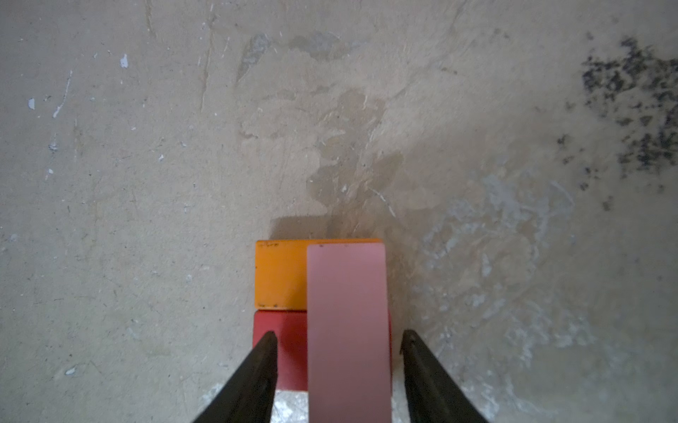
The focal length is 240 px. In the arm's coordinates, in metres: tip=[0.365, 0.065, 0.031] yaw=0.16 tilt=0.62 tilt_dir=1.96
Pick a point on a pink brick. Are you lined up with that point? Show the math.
Pink brick: at (346, 311)
Going straight down, the gripper lands at: (335, 346)
Offset right in the picture ≈ 0.006 m
Offset up in the picture ≈ 0.015 m
Picture right, in the arm's axes = (cos(yaw), sin(yaw)) = (cos(0.16), sin(0.16)) = (0.987, 0.159)
Picture up, in the arm's axes = (-sin(yaw), cos(yaw)) = (-0.159, 0.987)
Move = offset right × picture right + offset up × picture up = 0.006 × (0.987, 0.159) + 0.015 × (-0.159, 0.987) = (0.004, 0.016) m
New position = tip + move = (0.365, 0.065) + (0.004, 0.016) = (0.369, 0.081) m
Distance to move = √(0.004² + 0.016²) = 0.016 m
Lined up (within 0.02 m)? 0.016 < 0.02, so yes
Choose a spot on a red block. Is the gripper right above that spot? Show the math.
Red block: at (290, 348)
Going straight down, the gripper lands at: (335, 346)
Offset right in the picture ≈ -0.020 m
Offset up in the picture ≈ -0.004 m
Picture right, in the arm's axes = (cos(yaw), sin(yaw)) = (cos(0.16), sin(0.16)) = (0.987, 0.159)
Picture up, in the arm's axes = (-sin(yaw), cos(yaw)) = (-0.159, 0.987)
Move = offset right × picture right + offset up × picture up = -0.020 × (0.987, 0.159) + (-0.004) × (-0.159, 0.987) = (-0.019, -0.007) m
New position = tip + move = (0.365, 0.065) + (-0.019, -0.007) = (0.346, 0.058) m
Distance to move = √((-0.019)² + (-0.007)²) = 0.02025 m
Lined up (within 0.02 m)? 0.02025 ≥ 0.02, so no
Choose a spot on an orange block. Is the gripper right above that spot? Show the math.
Orange block: at (281, 272)
Going straight down, the gripper lands at: (335, 346)
Offset right in the picture ≈ -0.024 m
Offset up in the picture ≈ 0.026 m
Picture right, in the arm's axes = (cos(yaw), sin(yaw)) = (cos(0.16), sin(0.16)) = (0.987, 0.159)
Picture up, in the arm's axes = (-sin(yaw), cos(yaw)) = (-0.159, 0.987)
Move = offset right × picture right + offset up × picture up = -0.024 × (0.987, 0.159) + 0.026 × (-0.159, 0.987) = (-0.028, 0.022) m
New position = tip + move = (0.365, 0.065) + (-0.028, 0.022) = (0.337, 0.087) m
Distance to move = √((-0.028)² + 0.022²) = 0.036 m
Lined up (within 0.02 m)? 0.036 ≥ 0.02, so no
